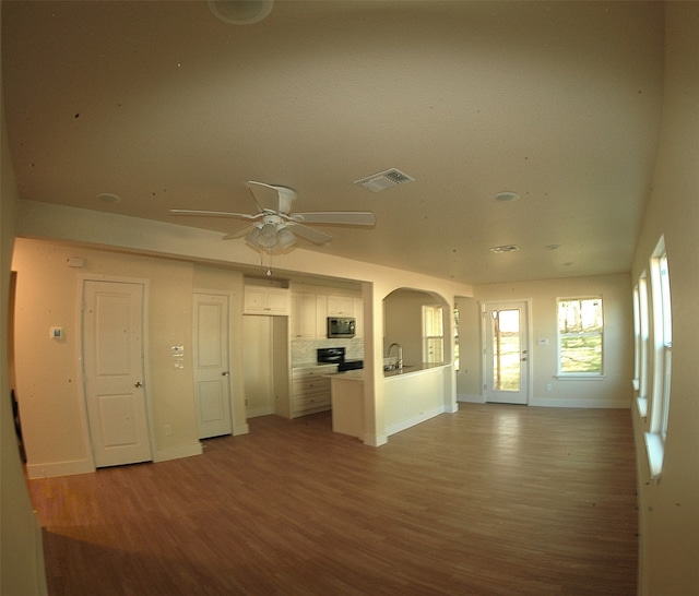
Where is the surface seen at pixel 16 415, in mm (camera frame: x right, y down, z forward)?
(-3421, 1208, 3688)

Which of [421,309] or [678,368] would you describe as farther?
[421,309]

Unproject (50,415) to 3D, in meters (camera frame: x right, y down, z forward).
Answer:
(-3.16, 1.24, 3.79)

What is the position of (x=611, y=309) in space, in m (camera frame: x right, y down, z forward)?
(5.03, 0.22, 6.89)

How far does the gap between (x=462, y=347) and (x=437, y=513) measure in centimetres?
558

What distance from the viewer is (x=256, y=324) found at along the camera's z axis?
22.9 feet

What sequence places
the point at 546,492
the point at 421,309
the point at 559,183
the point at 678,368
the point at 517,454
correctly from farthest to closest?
the point at 421,309 → the point at 517,454 → the point at 546,492 → the point at 559,183 → the point at 678,368

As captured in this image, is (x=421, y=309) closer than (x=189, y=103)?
No

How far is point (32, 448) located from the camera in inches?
147

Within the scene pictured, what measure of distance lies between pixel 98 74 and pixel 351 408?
499cm

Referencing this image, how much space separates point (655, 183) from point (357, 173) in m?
1.68

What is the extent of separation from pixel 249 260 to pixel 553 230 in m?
3.18

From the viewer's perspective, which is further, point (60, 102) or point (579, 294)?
point (579, 294)

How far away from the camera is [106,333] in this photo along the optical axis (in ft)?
13.4

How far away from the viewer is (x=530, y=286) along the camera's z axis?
7.62 meters

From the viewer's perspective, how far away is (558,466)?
4051mm

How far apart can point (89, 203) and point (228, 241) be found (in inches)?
47.7

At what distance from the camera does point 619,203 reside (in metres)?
2.87

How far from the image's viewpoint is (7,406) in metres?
1.31

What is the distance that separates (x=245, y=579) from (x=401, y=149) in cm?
276

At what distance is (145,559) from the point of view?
2467 mm

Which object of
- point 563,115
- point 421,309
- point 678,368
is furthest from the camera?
point 421,309

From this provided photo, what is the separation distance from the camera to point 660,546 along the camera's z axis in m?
1.53
